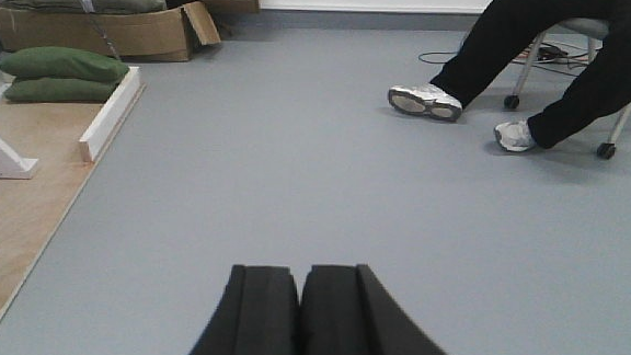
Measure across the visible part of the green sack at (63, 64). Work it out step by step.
Real span ≈ 11.8 cm
Edge pixels: (63, 77), (64, 47)
Span in the image = sqrt((64 - 63)^2 + (77 - 47)^2) = 30 px
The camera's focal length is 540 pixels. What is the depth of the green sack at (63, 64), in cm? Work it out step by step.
Distance from the camera = focal length * real span / span in the image = 540 * 11.8 / 30 = 212.4 cm
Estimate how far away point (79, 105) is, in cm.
218.1
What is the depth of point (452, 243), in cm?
153.3
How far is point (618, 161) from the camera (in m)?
1.94
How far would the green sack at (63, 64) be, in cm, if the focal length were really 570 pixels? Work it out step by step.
Distance from the camera = focal length * real span / span in the image = 570 * 11.8 / 30 = 224.2 cm
